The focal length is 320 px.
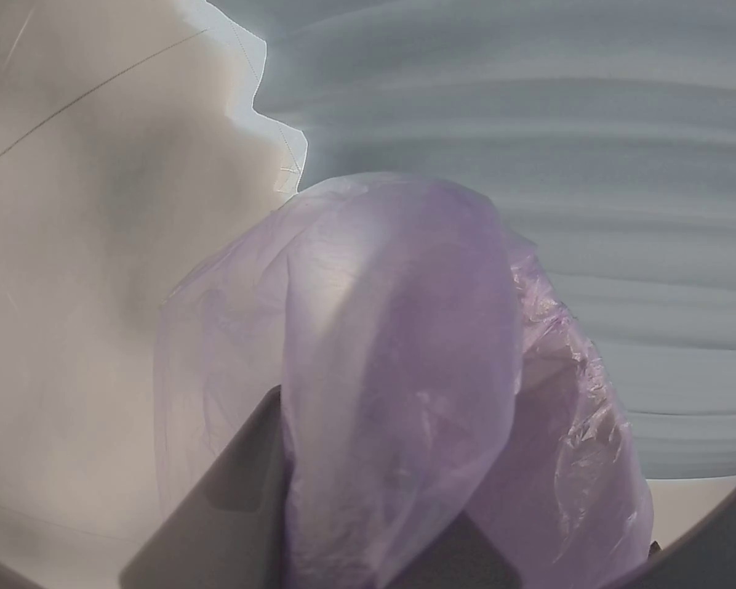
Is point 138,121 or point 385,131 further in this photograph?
point 385,131

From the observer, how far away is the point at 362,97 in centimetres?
42.3

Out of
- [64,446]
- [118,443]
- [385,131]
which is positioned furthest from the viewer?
[385,131]

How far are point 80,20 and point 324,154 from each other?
0.498 m

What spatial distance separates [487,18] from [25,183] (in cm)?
61.6

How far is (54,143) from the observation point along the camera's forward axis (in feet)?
0.780

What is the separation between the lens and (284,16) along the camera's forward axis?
14.64 inches

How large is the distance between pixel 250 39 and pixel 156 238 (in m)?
0.405

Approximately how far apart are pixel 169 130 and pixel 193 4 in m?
0.236

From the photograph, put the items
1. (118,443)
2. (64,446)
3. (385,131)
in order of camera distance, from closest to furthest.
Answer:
1. (64,446)
2. (118,443)
3. (385,131)

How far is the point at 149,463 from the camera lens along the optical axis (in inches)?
17.35

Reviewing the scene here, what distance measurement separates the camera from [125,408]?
397 mm

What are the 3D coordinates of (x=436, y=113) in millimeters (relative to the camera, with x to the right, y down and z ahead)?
(120, -287, 465)

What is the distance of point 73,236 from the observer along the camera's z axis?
0.291 m

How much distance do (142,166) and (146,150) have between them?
26mm

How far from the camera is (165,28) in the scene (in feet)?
1.022

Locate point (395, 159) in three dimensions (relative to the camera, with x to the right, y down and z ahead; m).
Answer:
(0.055, -0.242, 0.553)

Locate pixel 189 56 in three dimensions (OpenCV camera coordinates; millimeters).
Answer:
(-278, -372, 365)

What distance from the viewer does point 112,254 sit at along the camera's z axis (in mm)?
345

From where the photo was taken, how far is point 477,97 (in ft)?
1.286

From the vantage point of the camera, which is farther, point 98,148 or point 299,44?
point 299,44

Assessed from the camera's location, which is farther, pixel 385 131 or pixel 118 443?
pixel 385 131

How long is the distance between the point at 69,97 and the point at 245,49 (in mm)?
344
